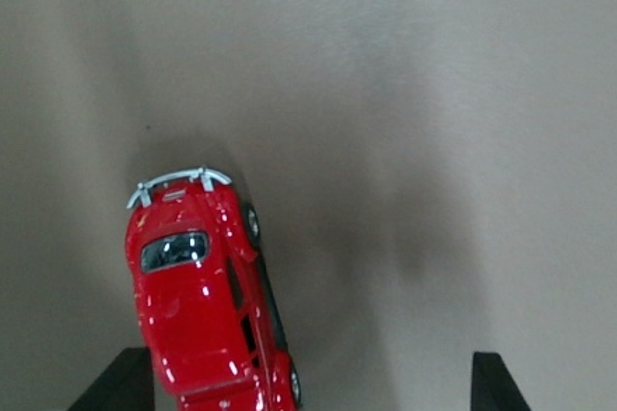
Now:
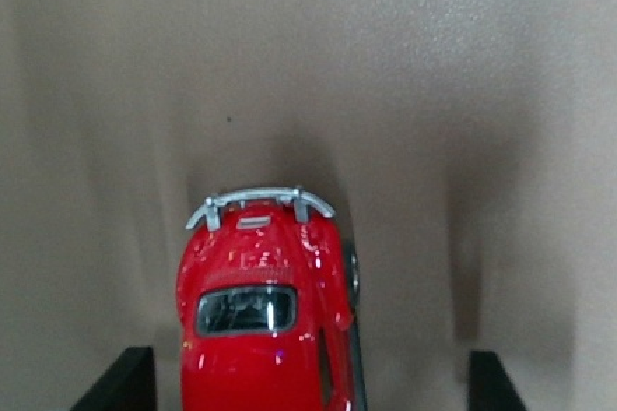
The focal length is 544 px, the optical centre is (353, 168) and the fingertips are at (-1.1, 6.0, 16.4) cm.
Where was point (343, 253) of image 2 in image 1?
[241, 209]
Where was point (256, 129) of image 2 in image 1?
[170, 131]
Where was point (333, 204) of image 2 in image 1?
[230, 175]
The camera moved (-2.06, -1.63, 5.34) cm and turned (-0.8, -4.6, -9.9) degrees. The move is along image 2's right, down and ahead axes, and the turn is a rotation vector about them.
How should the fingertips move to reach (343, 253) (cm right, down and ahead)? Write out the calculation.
Match in image 1: (241, 209)
Lens distortion: small
Corrected for the turn = (241, 209) rotated by (0.8, 4.6, 9.9) degrees = (281, 185)
Disparity in y = 185 − 253 = -68 px
Pixels from centre = 185 − 168 = 17 px
Depth = (focal length × move down − pixels from centre × move ahead) ÷ disparity = (544 × (-1.63) − 17 × 5.34) ÷ (-68) = (-886.72 − 90.78) ÷ (-68) = -977.5 ÷ (-68) = 14.4 cm
Right of the camera = (x − centre x) × depth ÷ focal length = (343 − 353) × 14.4 ÷ 544 = -0.3 cm
Down from the camera = (y − centre y) × depth ÷ focal length = (253 − 168) × 14.4 ÷ 544 = 2.2 cm
From the fingertips = (right, down, depth) − fingertips = (-0.3, 2.2, 14.4) − (-1.1, 6.0, 16.4) = (0.8, -3.8, -2.0) cm
Between the fingers? no
